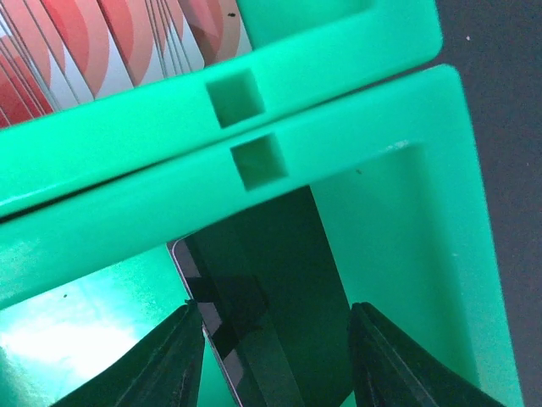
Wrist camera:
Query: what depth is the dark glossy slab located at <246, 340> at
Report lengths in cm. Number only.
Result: 11.7
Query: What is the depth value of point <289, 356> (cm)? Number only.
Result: 12.3
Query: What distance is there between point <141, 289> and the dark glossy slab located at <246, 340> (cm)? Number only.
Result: 4.4
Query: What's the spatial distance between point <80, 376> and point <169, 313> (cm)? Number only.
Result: 4.1
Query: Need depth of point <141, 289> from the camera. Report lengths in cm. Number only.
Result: 12.4
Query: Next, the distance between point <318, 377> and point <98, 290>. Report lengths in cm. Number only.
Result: 8.9
